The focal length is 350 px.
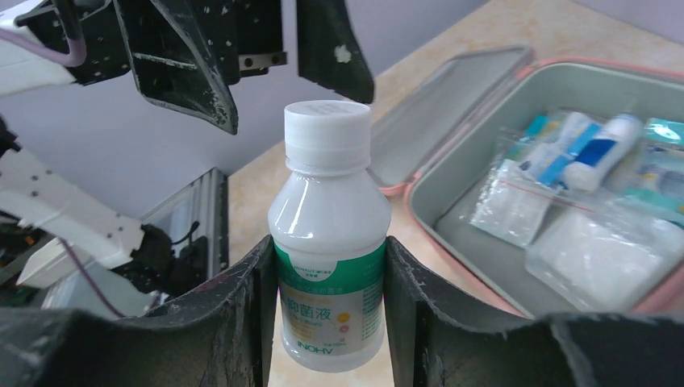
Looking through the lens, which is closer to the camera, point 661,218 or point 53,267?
point 661,218

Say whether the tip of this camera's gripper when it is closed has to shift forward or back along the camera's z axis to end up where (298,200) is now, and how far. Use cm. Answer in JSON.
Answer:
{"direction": "back", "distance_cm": 3.8}

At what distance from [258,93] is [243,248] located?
0.331 metres

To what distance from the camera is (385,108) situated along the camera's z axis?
0.634m

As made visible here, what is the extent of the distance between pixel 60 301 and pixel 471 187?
1006mm

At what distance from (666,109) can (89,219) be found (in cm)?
67.3

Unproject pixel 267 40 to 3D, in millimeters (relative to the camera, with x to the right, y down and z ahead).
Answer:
(-51, -107, 238)

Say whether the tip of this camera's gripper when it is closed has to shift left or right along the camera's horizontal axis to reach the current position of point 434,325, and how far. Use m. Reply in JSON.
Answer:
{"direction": "right", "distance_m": 0.022}

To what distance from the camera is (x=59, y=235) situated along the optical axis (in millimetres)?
457

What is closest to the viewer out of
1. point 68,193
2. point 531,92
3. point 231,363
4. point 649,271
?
point 231,363

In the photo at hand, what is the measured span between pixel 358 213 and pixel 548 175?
12.92 inches

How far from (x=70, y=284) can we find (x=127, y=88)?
1.844 feet

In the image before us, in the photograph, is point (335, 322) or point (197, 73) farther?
point (197, 73)

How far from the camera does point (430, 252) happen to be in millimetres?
430

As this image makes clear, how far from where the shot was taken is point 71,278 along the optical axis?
0.901 m

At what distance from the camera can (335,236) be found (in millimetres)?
109

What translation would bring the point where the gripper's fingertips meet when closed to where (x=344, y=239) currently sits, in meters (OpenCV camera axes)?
(0.005, -0.007, -0.040)

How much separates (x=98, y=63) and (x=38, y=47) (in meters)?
0.039

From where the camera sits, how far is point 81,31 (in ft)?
0.816

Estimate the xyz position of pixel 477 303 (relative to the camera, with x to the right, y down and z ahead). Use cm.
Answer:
(3.1, 2.5, 8.0)

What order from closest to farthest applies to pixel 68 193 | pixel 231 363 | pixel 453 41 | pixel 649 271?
pixel 231 363, pixel 649 271, pixel 68 193, pixel 453 41

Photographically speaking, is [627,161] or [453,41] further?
[453,41]

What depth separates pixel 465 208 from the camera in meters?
0.427

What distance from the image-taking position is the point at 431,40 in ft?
2.216

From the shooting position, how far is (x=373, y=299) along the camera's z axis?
125 millimetres

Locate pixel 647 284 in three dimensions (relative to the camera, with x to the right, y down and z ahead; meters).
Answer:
(0.255, 0.074, 0.288)

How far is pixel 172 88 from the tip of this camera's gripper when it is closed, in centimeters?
12.6
